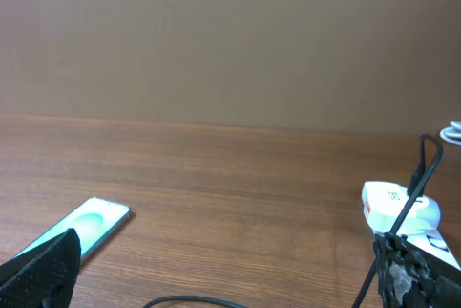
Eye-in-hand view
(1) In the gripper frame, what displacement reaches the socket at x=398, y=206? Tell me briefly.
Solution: Shift 0.174m to the right, 0.129m down and 0.190m forward.
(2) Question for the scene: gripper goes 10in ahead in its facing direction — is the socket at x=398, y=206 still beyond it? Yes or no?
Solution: no
